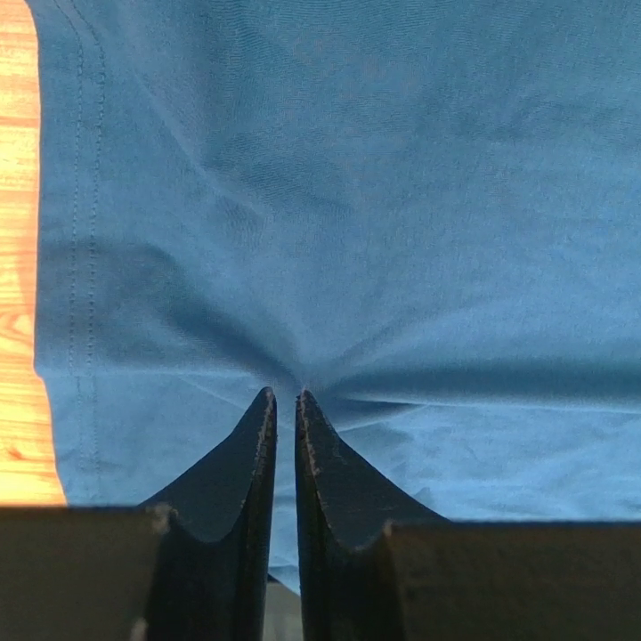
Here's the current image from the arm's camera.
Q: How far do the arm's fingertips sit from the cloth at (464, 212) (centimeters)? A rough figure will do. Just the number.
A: 10
